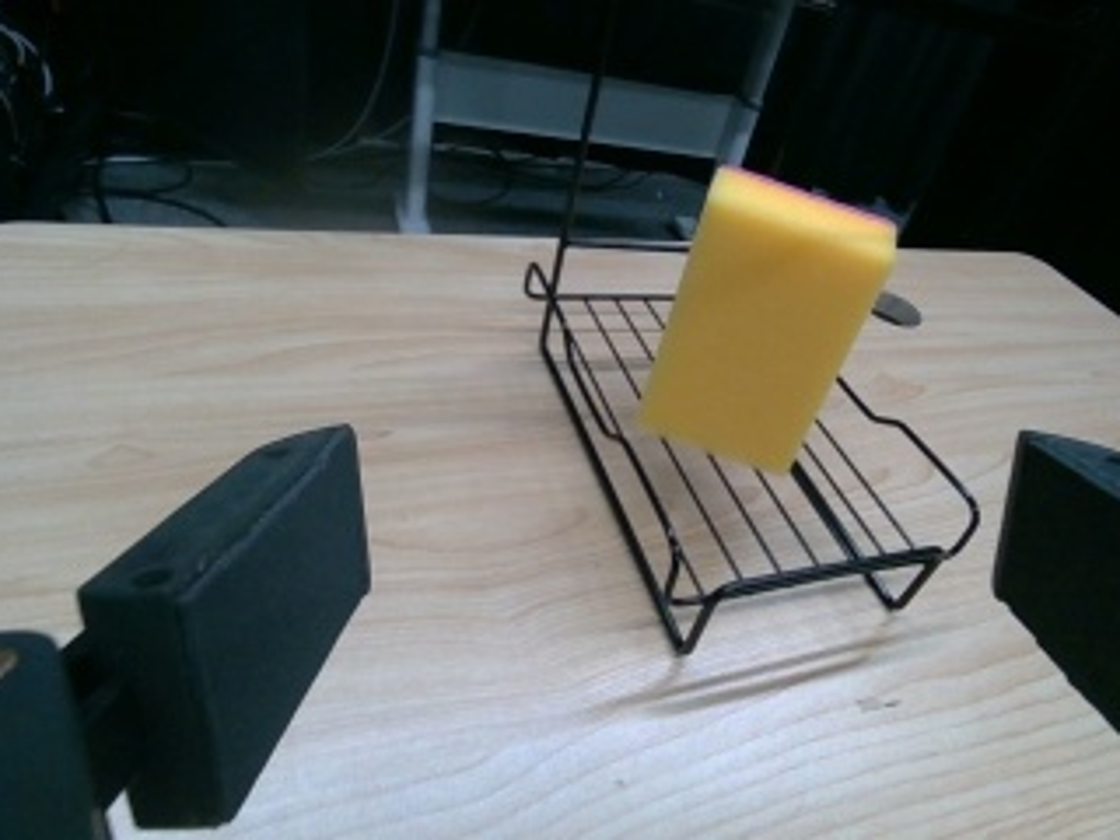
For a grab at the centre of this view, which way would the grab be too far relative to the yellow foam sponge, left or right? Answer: left
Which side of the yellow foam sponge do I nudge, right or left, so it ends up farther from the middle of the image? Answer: left
